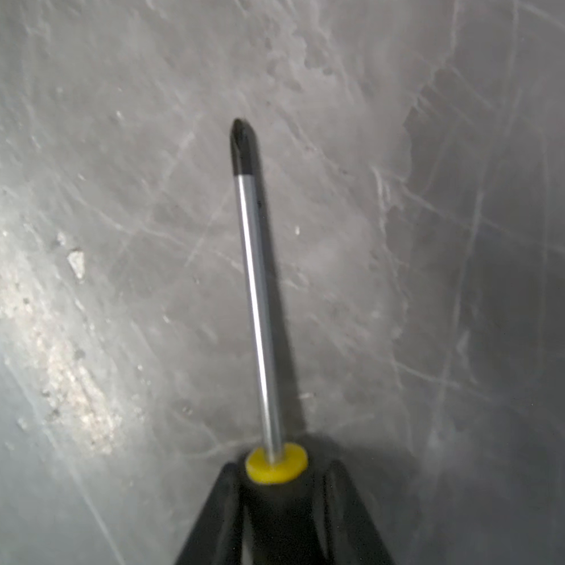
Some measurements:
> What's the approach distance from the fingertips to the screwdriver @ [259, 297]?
About 1.7 cm
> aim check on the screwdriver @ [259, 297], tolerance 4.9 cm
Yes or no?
Yes
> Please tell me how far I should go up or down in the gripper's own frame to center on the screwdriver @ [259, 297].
3.9 cm up
